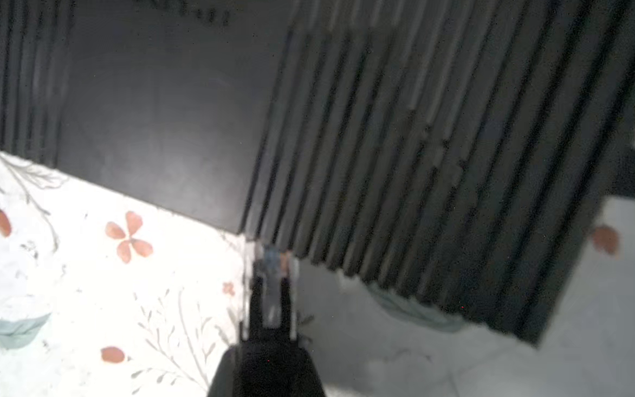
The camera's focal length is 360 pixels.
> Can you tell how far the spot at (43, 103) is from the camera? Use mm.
Relative to the camera, the spot at (43, 103) sits at a depth of 64 mm.
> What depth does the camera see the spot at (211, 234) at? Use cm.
From the viewpoint of this photo, the spot at (211, 234) is 9.4 cm away.
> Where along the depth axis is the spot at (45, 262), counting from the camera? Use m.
The spot at (45, 262) is at a depth of 0.100 m.
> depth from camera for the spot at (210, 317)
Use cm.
Seen from the camera, the spot at (210, 317) lies at a depth of 10.0 cm.
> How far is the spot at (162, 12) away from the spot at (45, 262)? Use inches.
The 3D distance between the spot at (162, 12) and the spot at (45, 262) comes to 3.3 in.
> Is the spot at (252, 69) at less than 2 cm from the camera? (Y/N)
N
